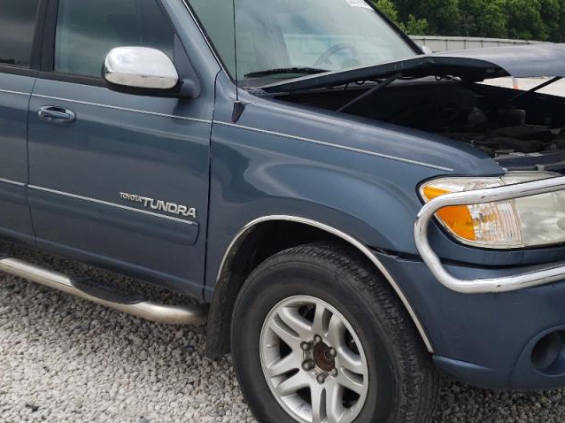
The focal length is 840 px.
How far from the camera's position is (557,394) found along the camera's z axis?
390 centimetres

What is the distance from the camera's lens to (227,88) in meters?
3.38

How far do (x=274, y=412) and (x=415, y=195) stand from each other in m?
1.07

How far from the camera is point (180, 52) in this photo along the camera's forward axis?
3.52 m

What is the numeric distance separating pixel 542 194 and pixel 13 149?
256cm

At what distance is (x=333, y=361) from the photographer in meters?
3.12

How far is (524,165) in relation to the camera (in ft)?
9.67

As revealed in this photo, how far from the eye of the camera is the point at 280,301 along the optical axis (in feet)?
10.3

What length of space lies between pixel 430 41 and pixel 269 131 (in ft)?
80.8

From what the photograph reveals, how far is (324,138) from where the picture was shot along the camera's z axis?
3038 millimetres

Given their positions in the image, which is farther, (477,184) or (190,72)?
(190,72)

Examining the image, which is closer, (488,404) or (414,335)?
(414,335)

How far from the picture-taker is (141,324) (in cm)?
464

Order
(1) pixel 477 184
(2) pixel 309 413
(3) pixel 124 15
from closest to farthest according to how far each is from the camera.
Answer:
(1) pixel 477 184, (2) pixel 309 413, (3) pixel 124 15

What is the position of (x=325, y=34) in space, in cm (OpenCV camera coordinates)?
(21, -88, 412)

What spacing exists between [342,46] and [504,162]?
1.43 meters

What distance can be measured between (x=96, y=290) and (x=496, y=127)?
1.96 m

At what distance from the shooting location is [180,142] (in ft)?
11.2

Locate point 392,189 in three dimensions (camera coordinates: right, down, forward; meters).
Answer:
(0.37, -0.07, 2.83)

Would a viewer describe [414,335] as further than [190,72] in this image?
No

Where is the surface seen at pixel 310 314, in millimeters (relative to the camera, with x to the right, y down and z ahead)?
(106, 394, 3226)

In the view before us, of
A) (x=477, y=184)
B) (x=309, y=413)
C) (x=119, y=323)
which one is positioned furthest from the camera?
(x=119, y=323)

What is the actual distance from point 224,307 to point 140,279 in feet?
1.78
